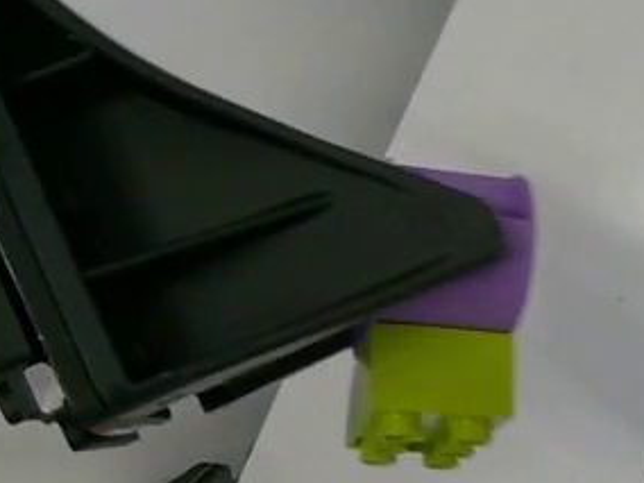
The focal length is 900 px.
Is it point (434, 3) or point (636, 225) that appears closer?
point (636, 225)

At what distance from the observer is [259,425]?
80.6 cm

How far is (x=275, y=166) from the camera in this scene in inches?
6.99

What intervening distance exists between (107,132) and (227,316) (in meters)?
0.041

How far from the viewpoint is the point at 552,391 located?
448 millimetres

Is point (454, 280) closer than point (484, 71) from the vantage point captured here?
Yes

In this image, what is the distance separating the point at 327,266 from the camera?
6.85 inches

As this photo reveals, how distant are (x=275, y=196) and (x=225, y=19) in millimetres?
509

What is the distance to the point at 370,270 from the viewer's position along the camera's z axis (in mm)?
174

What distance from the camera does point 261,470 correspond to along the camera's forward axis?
0.662m

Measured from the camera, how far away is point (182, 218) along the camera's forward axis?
0.174 meters

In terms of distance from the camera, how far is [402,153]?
62.4 cm

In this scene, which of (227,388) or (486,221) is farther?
(227,388)

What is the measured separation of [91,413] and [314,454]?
477 mm

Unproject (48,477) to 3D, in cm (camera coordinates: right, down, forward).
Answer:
(-22.0, 19.2, 74.4)

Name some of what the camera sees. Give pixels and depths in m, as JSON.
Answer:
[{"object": "purple lego", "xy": [486, 289], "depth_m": 0.184}]

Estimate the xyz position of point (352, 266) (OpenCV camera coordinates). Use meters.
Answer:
(0.006, 0.005, 0.174)

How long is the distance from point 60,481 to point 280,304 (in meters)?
0.642
